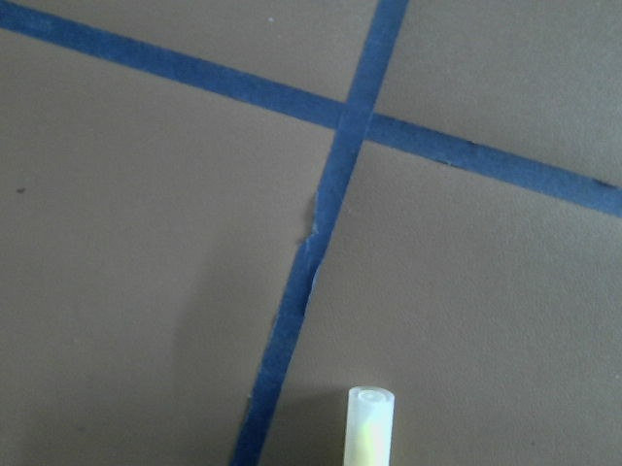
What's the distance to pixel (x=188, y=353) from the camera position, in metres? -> 0.167m
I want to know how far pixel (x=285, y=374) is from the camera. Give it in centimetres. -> 16.5cm
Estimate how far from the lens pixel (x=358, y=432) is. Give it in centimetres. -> 15.5cm
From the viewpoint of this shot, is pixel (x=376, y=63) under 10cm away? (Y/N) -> N
